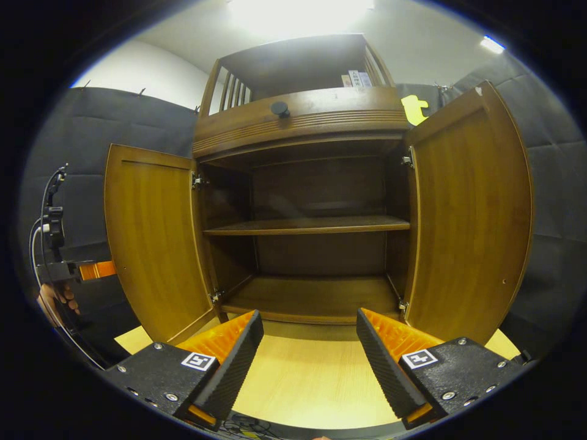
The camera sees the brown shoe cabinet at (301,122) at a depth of 41.0 cm.
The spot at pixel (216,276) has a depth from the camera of 55.0 cm.
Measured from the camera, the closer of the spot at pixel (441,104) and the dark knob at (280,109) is the dark knob at (280,109).
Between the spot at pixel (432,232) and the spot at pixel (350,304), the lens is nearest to the spot at pixel (432,232).
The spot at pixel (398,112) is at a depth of 34.4 cm.
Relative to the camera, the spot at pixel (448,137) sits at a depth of 20.1 cm.
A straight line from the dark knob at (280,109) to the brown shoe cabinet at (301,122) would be 6.2 cm long.
